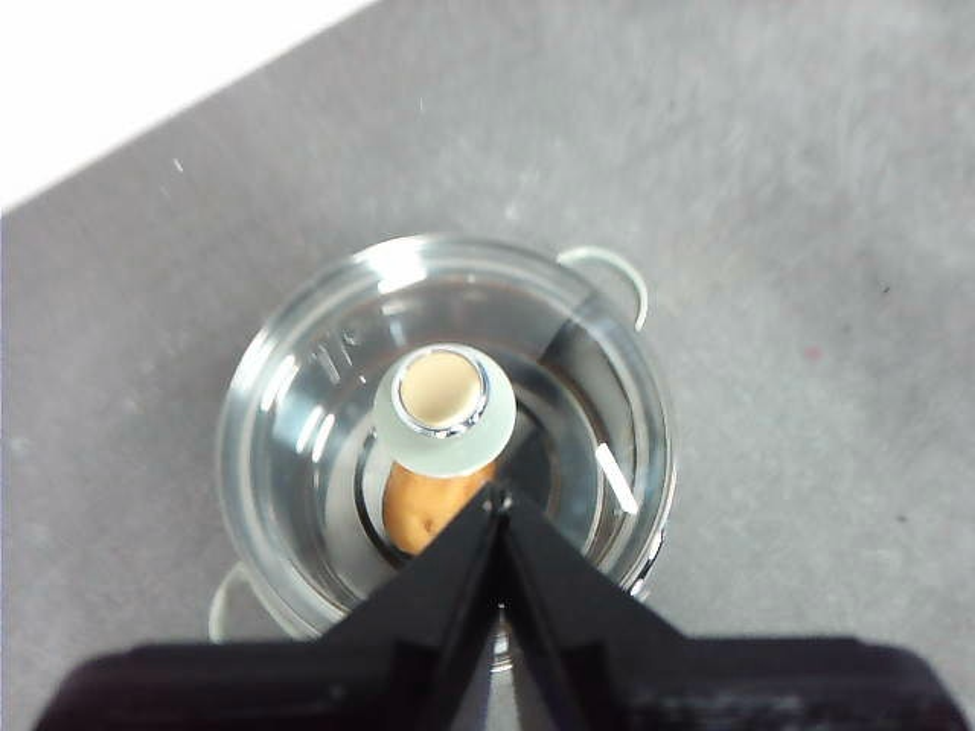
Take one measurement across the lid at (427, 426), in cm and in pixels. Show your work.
True size ≈ 24.1 cm
Opposite edges: (218, 455), (662, 395)
Size in the image = √((662 - 218)² + (455 - 395)²) = 448 px
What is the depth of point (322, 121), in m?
0.62
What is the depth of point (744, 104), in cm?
63.3
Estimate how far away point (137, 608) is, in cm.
46.6
